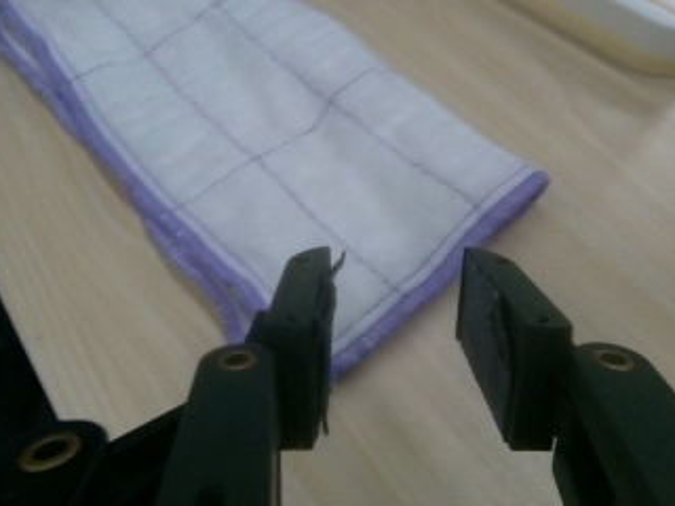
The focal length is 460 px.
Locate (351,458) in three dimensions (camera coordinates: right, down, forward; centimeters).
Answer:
(0.4, 6.6, 14.6)

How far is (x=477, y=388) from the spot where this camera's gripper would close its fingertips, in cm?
6.8

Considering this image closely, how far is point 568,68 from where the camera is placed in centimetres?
22.4

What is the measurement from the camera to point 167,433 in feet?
0.20

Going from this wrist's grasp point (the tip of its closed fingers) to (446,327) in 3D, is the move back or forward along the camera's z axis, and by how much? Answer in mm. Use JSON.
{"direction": "forward", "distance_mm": 53}

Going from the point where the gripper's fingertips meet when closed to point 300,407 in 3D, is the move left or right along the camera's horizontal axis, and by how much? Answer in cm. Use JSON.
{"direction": "left", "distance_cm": 1.9}

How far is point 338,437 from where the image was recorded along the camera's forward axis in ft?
0.49

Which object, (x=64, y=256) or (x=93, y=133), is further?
(x=93, y=133)

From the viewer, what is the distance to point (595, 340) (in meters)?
0.16

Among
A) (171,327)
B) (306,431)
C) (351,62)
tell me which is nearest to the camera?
(306,431)

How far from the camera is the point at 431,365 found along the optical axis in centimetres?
15.9

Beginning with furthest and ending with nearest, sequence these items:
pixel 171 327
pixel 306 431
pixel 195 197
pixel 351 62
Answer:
pixel 351 62 > pixel 195 197 > pixel 171 327 > pixel 306 431

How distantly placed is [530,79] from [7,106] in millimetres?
253

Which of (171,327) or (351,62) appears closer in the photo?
(171,327)

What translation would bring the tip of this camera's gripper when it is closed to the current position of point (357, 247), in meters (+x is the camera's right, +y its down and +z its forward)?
(-0.005, -0.009, 0.069)

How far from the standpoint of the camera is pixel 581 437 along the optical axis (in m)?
0.07

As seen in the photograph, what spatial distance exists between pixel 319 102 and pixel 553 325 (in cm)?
17.3

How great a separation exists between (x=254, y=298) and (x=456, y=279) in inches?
2.98

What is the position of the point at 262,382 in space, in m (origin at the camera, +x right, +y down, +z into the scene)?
(-0.010, 0.018, 0.062)

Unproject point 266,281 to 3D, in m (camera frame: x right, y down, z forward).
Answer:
(-0.026, 0.011, 0.174)

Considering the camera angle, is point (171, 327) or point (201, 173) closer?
point (171, 327)

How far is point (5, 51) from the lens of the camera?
24.1 centimetres

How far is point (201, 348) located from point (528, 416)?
12.0 centimetres

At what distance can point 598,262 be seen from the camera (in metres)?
0.17

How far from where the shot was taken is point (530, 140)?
20.4 cm

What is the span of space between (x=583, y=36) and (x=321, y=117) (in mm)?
143

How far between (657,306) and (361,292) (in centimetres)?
11.0
